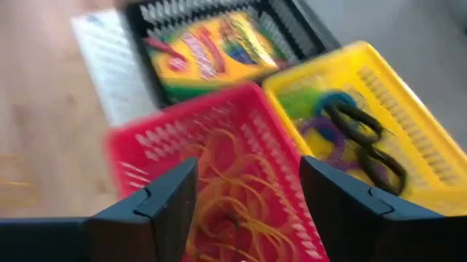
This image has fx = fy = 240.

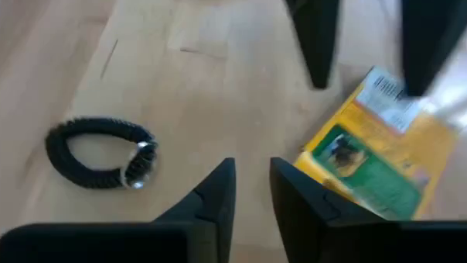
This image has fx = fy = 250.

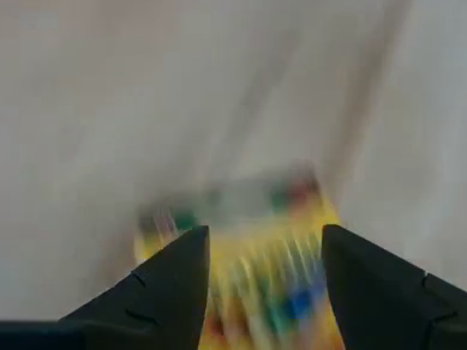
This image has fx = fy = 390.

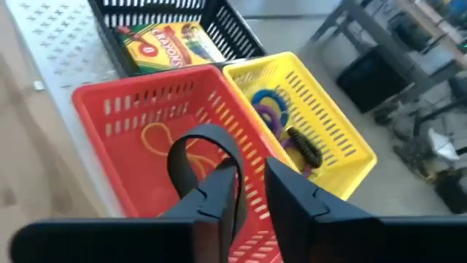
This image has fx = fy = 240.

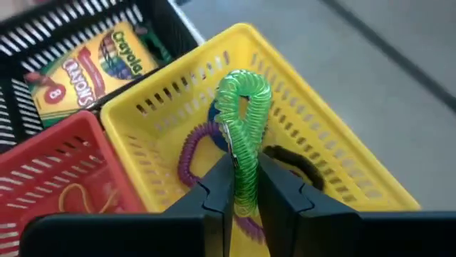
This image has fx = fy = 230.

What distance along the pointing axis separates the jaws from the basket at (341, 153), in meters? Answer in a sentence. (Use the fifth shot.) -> The forward distance from the fingertips along the approach axis to the basket at (341, 153) is 0.027m.
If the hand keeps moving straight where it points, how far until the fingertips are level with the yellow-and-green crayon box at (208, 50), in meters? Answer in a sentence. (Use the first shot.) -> For the fingertips to be even with the yellow-and-green crayon box at (208, 50), the arm must advance 0.125m.
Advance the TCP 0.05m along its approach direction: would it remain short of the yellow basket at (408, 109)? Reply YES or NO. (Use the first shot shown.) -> YES.
